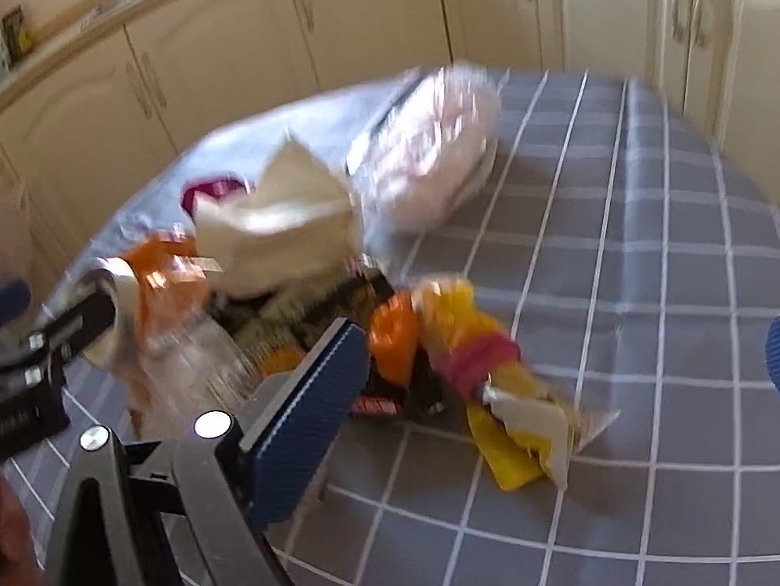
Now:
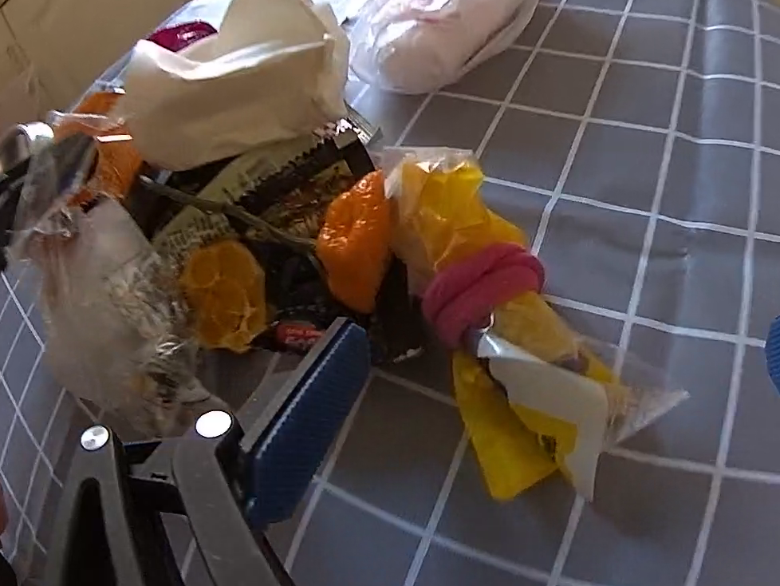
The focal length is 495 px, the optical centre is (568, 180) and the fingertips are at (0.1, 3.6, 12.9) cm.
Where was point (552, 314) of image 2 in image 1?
[528, 374]
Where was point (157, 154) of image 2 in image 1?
[226, 287]
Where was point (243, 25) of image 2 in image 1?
[277, 187]
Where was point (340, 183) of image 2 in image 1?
[370, 301]
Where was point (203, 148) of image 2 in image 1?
[262, 281]
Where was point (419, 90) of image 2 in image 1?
[415, 230]
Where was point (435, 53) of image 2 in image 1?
[425, 202]
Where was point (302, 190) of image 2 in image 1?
[342, 307]
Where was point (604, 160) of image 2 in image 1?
[555, 269]
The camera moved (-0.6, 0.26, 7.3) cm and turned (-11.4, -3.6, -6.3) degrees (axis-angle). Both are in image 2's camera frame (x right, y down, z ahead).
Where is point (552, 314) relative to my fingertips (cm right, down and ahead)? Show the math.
Match in image 1: (528, 374)
Lens distortion: too large to triangulate
Estimated depth: about 12.2 cm
Right of the camera = (x - centre x) * depth / focal length = (552 - 568) * 12.2 / 495 = -0.4 cm
Down from the camera = (y - centre y) * depth / focal length = (314 - 180) * 12.2 / 495 = 3.3 cm
Offset = (right, down, depth) - fingertips = (-0.4, 3.3, 12.2) - (0.1, 3.6, 12.9) = (-0.5, -0.3, -0.7) cm
Would the fingertips close on that exact spot? yes
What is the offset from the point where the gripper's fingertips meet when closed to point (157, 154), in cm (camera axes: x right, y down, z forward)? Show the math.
Match in image 1: (226, 287)
Lens distortion: too large to triangulate
Estimated depth: about 13.7 cm
Right of the camera: about -15.4 cm
Down from the camera: about -1.0 cm
Offset = (right, down, depth) - fingertips = (-15.4, -1.0, 13.7) - (0.1, 3.6, 12.9) = (-15.5, -4.6, 0.8) cm
Would the fingertips close on that exact spot? no
